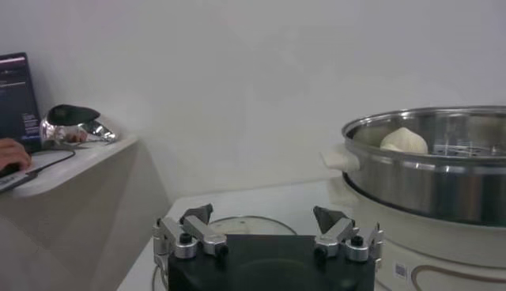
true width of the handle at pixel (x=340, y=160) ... 1.5 in
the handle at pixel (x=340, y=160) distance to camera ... 14.3 in
